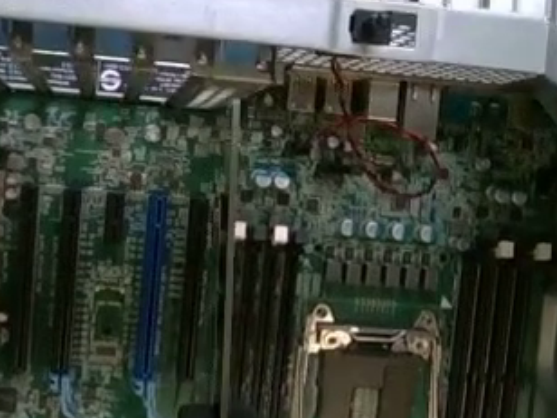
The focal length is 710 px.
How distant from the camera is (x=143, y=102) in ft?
1.102

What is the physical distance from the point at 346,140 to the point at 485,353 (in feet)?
0.446

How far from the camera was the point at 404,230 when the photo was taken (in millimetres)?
380

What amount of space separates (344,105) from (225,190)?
0.070 m

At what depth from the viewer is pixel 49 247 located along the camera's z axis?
335 millimetres

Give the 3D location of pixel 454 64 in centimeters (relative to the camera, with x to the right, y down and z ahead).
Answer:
(5.1, -4.2, 22.0)

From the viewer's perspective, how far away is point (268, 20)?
20.4 cm

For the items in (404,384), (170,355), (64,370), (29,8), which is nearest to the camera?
(29,8)

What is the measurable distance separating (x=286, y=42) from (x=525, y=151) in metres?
0.227

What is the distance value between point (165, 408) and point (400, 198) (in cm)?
16.0

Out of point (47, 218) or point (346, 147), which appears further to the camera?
point (346, 147)

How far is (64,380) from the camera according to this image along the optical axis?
1.078 feet

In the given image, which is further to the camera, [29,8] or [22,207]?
[22,207]

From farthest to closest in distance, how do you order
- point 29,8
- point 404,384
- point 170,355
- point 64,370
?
point 404,384 → point 170,355 → point 64,370 → point 29,8

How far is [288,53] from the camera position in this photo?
9.19 inches

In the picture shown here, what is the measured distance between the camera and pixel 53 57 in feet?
0.769

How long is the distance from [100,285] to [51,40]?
0.153m

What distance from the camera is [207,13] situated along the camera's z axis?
200mm

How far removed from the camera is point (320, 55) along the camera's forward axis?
23.0cm

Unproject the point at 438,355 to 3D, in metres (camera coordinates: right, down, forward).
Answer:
(0.082, 0.077, 0.389)

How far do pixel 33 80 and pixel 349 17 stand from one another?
14.5 cm

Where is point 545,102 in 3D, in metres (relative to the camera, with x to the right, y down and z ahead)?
(0.111, -0.045, 0.323)

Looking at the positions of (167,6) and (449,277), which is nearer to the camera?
(167,6)
